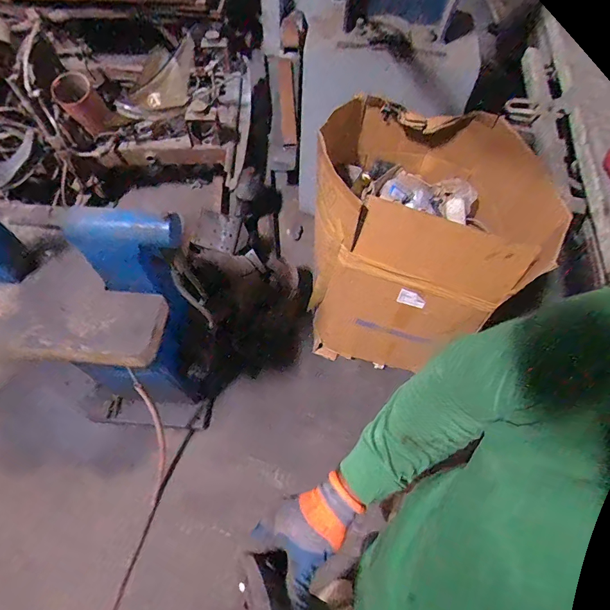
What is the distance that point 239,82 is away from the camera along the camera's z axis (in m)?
1.959

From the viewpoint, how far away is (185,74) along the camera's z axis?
5.836 feet

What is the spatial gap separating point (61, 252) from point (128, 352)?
12.22 inches

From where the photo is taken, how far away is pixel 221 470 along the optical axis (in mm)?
1363

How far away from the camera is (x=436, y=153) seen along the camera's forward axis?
1390 millimetres

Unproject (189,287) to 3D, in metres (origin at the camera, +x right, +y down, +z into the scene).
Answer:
(-0.282, -0.042, 0.947)

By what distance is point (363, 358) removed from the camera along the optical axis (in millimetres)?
1533

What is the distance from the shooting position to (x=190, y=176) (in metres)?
1.927

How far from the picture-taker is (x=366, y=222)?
3.571 ft

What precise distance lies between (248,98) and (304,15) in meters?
0.836

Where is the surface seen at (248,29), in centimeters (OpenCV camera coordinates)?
(-32.9, -161.2, 226.8)

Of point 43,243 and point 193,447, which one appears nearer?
point 43,243

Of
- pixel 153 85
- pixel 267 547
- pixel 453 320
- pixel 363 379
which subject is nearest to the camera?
pixel 267 547

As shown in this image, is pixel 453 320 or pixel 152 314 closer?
pixel 152 314

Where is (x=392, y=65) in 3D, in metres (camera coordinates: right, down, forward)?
(0.290, -0.797, 1.290)

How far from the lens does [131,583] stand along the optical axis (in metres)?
1.192

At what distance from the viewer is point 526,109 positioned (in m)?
1.235

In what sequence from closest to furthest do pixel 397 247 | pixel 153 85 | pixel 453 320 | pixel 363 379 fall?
pixel 397 247 < pixel 453 320 < pixel 363 379 < pixel 153 85

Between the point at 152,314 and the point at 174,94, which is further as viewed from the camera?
the point at 174,94

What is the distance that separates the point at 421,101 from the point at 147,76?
1.316 m

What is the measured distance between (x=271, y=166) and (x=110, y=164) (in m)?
0.778

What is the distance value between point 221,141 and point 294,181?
17.00 inches

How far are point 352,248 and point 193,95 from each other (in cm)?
125.3
